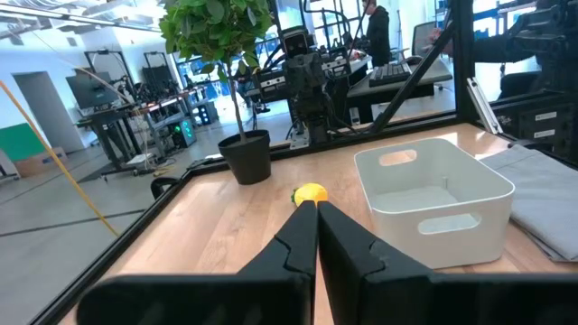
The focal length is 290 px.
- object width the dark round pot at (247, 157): 3.8 inches
